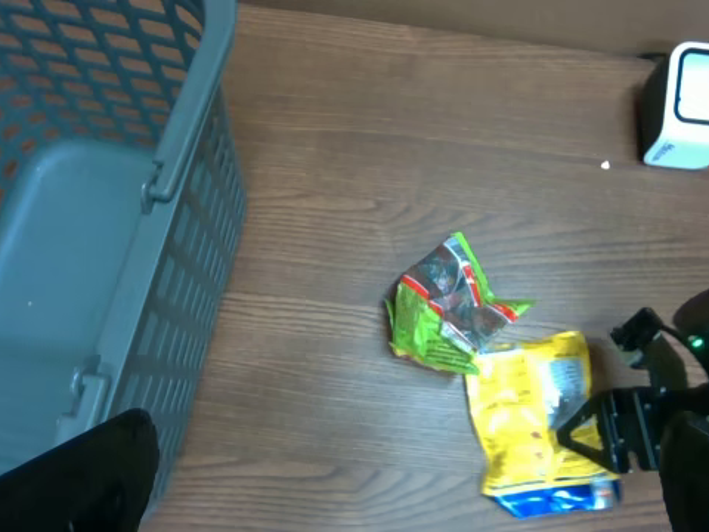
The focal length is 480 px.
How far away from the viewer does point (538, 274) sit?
526 mm or so.
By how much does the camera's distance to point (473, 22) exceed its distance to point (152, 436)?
Around 507 mm deeper.
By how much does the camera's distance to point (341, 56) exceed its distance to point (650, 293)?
The gap is 91 mm.
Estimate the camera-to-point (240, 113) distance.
About 587 mm.
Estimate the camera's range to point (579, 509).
444 mm or so.
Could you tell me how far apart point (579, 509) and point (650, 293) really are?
About 250 mm, straight-line.
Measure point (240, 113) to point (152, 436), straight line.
Roughly 541 mm.
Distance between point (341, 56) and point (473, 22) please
176 mm or so.
